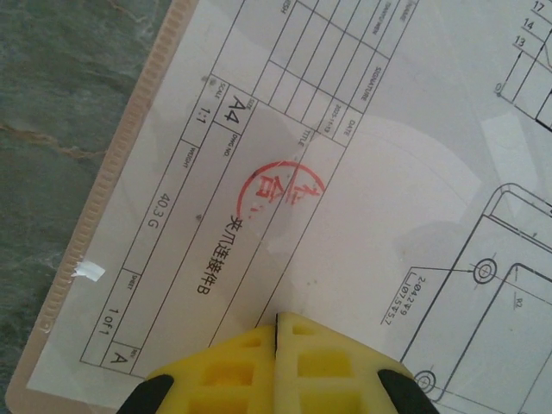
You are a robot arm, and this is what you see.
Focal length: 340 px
Q1. How far back from the lens is point (x=115, y=68)? In inches, please. Tell me briefly.
A1. The camera sees point (x=115, y=68) at a depth of 3.0 inches.

Q2. Is point (x=99, y=127) less than 8 inches away from where the picture was taken?
A2. Yes

Q3. Please tell me the depth of the printed sheet located at (x=362, y=155) as seen from the camera. In inches, please. Tell me briefly.
A3. From the lens, the printed sheet located at (x=362, y=155) is about 3.5 inches away.

